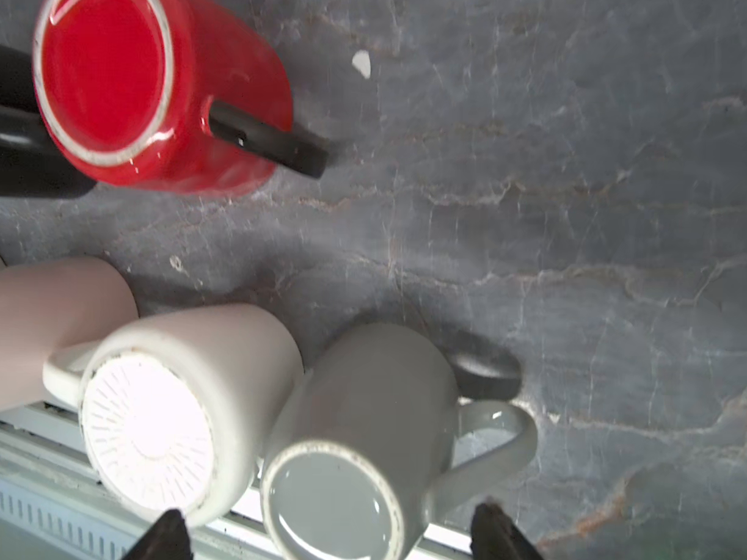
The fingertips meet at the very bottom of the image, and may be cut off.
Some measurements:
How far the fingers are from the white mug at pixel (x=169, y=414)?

Around 105 mm to the white mug at pixel (x=169, y=414).

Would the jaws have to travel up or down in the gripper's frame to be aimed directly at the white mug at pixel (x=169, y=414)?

To aim directly at the white mug at pixel (x=169, y=414), the end effector must shift, in its own frame, down.

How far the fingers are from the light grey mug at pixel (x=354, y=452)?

Around 43 mm to the light grey mug at pixel (x=354, y=452).

